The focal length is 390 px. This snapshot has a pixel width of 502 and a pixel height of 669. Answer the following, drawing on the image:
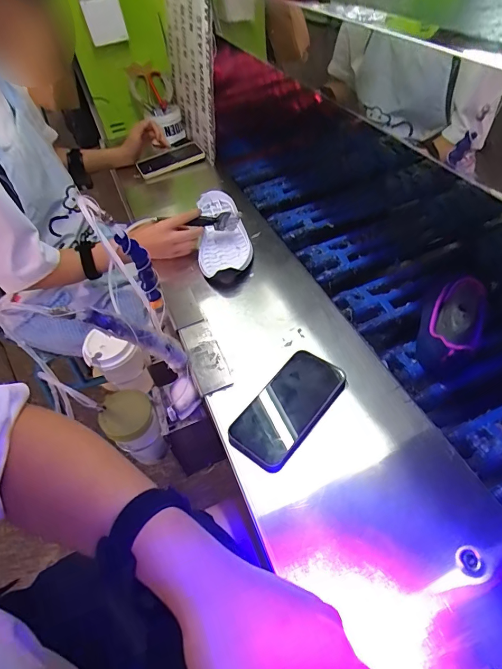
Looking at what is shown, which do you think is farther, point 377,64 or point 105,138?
point 105,138

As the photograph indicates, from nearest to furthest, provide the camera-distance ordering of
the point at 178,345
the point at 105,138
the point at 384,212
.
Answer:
the point at 178,345 < the point at 384,212 < the point at 105,138

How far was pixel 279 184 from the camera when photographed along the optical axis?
3.171 ft

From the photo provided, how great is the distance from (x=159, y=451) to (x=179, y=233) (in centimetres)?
37.9

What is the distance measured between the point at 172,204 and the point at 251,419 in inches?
33.30

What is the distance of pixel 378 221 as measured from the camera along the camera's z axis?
830 millimetres

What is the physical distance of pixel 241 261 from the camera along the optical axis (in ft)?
2.330

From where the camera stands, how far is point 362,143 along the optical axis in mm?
1234

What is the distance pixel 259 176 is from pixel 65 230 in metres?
0.505

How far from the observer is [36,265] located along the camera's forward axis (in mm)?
687

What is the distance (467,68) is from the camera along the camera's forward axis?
0.791 m

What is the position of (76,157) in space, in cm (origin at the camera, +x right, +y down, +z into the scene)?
(-45.6, -46.3, 101.5)

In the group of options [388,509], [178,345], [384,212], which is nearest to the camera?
[388,509]

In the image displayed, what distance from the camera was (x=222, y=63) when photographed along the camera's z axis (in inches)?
55.67

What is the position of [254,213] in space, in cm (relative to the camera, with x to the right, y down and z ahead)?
(0.9, -26.0, 83.8)

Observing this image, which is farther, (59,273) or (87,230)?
(87,230)

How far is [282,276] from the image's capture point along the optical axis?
68.2 centimetres

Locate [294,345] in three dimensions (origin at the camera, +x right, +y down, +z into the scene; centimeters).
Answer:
(6.5, 1.6, 58.3)

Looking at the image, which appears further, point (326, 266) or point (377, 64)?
point (377, 64)

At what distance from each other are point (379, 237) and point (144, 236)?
1.547 ft

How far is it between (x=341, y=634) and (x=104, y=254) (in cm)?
69.4

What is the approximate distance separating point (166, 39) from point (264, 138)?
37.3cm

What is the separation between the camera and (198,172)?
1036mm
